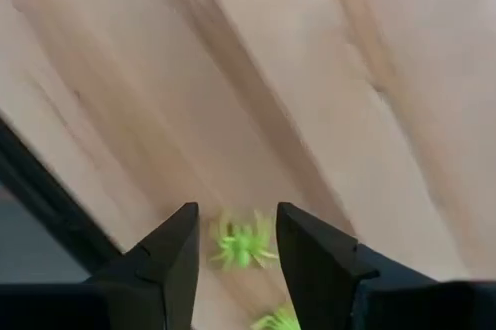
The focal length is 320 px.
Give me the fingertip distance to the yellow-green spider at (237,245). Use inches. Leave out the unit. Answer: 1.9
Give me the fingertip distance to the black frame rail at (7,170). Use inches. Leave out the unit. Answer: 4.2
